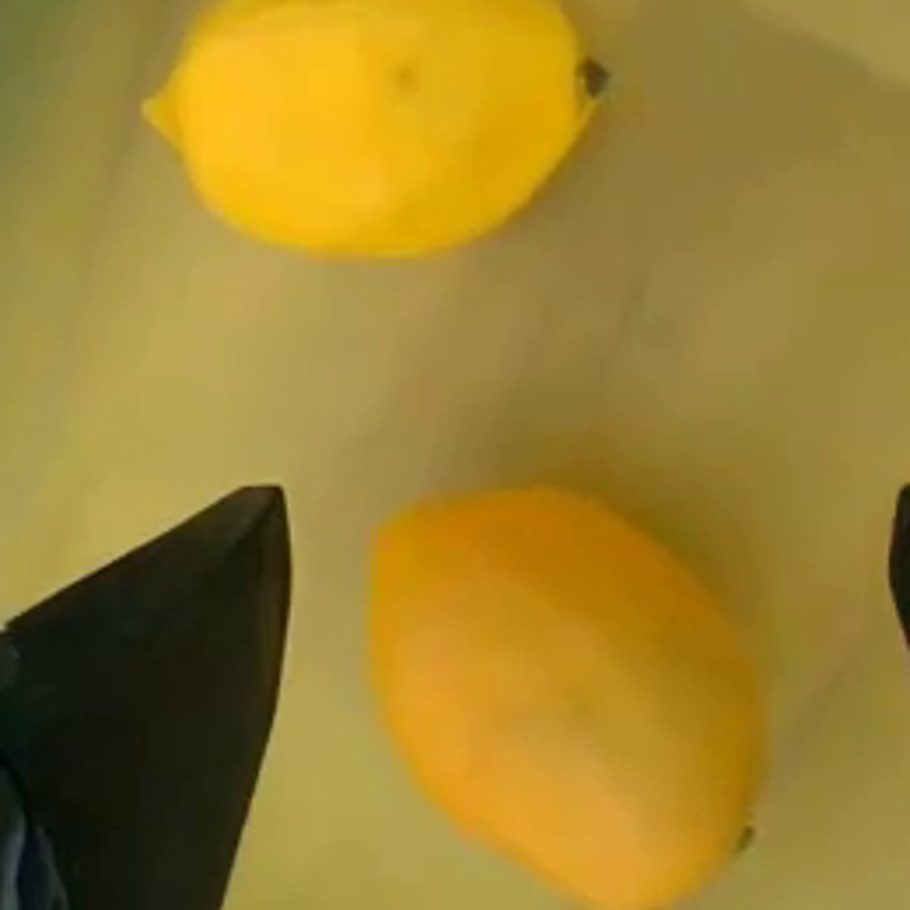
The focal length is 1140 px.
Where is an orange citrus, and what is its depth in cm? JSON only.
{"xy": [561, 698], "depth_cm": 17.1}
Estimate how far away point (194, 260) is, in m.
0.221
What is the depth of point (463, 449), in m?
0.219
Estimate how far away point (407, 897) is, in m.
0.251
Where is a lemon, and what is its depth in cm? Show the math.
Pixel: (372, 96)
Edges: (186, 171), (578, 41)
Size in pixels = sqrt((578 - 186)**2 + (171 - 41)**2) = 413 px
Physical size ~ 6.2 cm
Distance from the camera = focal length * physical size / size in pixels = 1140 * 6.2 / 413 = 17.1 cm
